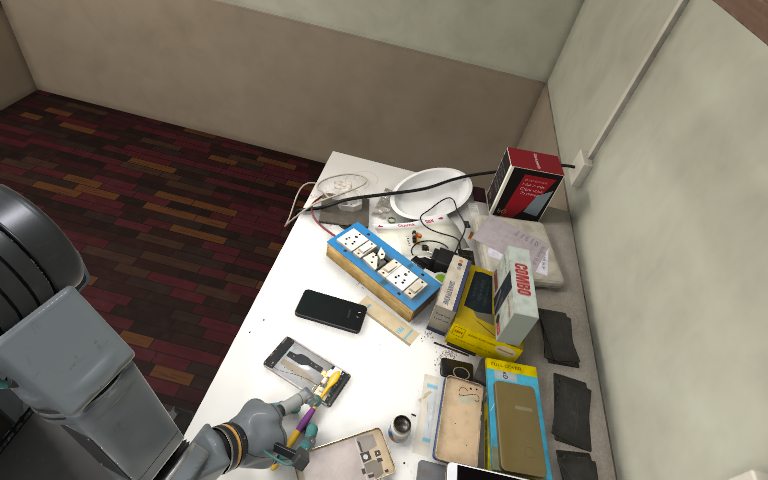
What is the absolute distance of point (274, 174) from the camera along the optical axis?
92.73 inches

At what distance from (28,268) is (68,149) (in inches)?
95.34

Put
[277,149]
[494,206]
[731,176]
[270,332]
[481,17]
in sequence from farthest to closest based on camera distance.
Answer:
1. [277,149]
2. [481,17]
3. [494,206]
4. [270,332]
5. [731,176]

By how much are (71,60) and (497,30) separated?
2.238 m

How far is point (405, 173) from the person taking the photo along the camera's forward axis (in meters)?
1.284

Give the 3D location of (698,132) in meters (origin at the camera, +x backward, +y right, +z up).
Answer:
(-0.796, 0.576, 0.197)

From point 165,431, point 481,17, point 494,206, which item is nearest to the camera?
point 165,431

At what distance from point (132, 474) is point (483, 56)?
1972 millimetres

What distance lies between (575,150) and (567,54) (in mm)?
607

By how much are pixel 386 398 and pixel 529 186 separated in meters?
0.662

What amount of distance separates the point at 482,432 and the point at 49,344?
0.680 m

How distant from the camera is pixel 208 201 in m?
2.129

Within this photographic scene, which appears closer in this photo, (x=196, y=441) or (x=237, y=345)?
(x=196, y=441)

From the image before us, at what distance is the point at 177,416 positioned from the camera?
1200mm

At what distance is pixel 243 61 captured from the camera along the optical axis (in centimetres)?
217.0

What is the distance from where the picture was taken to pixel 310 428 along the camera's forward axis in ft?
2.308

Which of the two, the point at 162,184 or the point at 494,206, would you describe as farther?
the point at 162,184

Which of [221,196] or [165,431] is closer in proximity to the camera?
[165,431]

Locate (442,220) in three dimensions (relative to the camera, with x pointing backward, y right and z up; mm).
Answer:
(-1141, 153, 51)

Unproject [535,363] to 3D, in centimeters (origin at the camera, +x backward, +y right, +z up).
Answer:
(-89.7, 31.2, -25.4)

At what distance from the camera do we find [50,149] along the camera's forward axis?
2.202 m

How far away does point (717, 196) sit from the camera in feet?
2.314

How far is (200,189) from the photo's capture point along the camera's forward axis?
217.9cm
